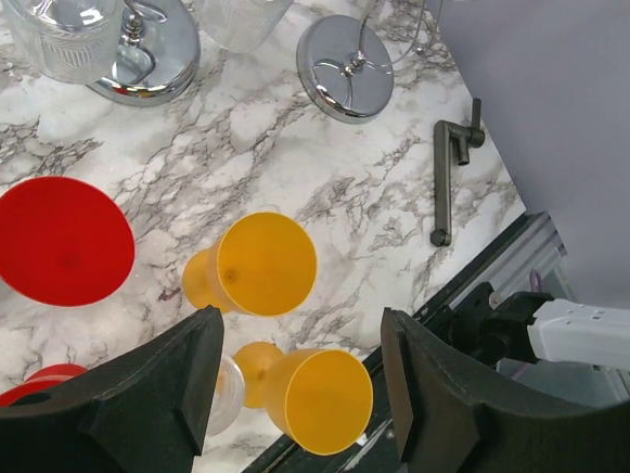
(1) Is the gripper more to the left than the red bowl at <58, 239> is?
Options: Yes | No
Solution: No
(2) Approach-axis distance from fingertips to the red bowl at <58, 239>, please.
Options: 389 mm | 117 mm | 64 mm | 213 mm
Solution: 117 mm
